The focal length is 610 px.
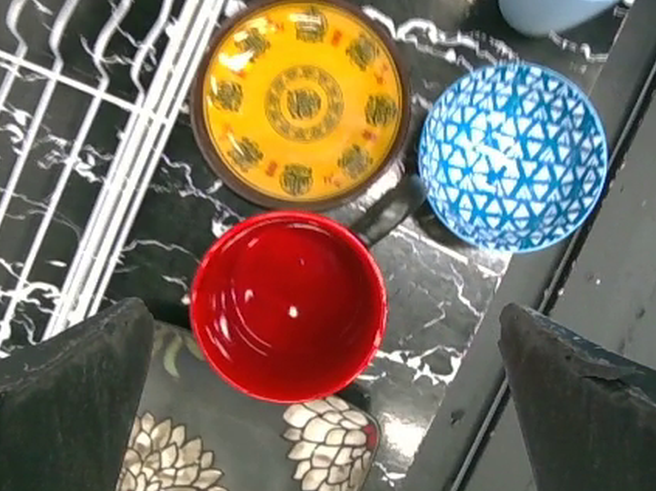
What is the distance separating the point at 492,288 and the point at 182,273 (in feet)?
0.728

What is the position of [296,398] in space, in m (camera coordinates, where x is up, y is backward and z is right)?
(-0.081, -0.324, -0.016)

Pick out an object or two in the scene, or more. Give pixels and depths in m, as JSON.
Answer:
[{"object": "yellow patterned plate", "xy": [298, 101], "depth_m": 0.424}, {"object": "red bowl", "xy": [286, 302], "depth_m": 0.418}]

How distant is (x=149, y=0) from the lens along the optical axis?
0.426 m

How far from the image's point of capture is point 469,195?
41.6 cm

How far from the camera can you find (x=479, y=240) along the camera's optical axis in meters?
0.378

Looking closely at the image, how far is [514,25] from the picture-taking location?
0.415 metres

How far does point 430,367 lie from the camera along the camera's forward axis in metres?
0.435

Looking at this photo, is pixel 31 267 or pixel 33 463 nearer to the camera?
pixel 33 463

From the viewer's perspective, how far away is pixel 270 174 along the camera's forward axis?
424 mm

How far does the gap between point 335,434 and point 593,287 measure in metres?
0.211

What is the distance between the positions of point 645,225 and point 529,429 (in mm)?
356

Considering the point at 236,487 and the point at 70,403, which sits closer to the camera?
the point at 70,403

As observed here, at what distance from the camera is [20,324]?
43.5cm

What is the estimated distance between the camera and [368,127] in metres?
0.424

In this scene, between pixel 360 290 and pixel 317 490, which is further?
pixel 317 490

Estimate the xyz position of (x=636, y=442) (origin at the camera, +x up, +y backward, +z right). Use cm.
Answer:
(-2.8, -8.4, 4.3)

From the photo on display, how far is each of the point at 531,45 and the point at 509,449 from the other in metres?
0.291
